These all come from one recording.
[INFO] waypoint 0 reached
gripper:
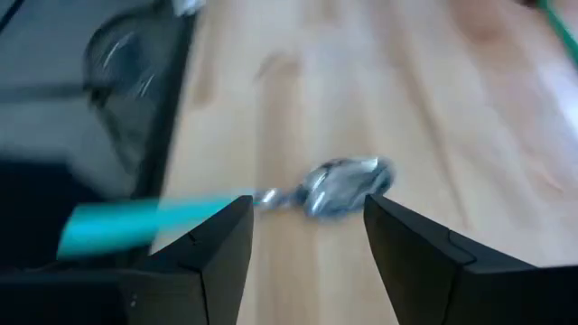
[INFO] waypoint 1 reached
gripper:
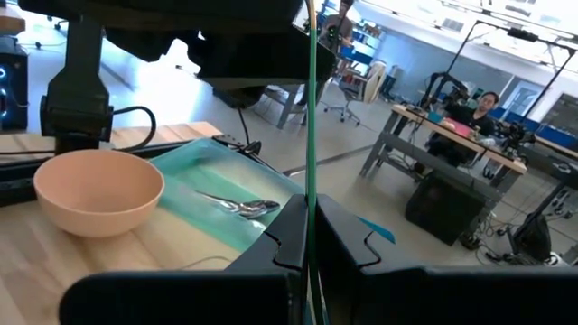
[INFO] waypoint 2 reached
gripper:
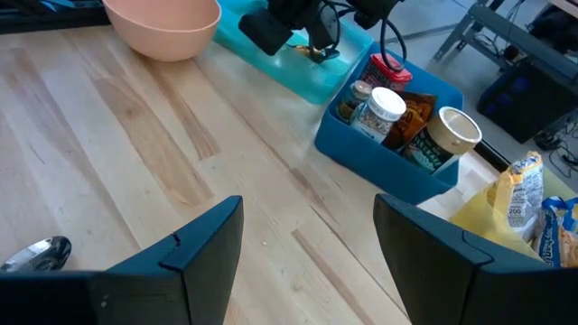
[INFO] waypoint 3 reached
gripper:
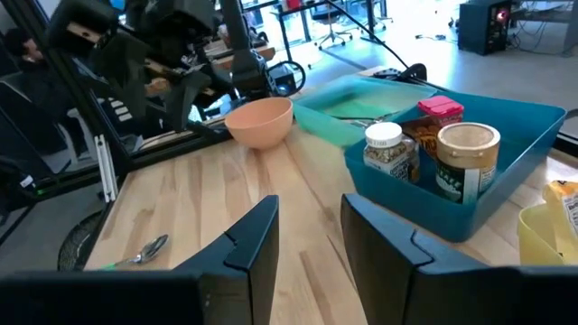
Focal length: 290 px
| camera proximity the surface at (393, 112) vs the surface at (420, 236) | surface at (420, 236) |
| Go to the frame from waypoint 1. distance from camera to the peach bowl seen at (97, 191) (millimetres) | 439 |
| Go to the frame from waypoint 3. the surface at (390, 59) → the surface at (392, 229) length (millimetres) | 3855 |
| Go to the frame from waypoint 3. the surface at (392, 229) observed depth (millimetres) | 76 |
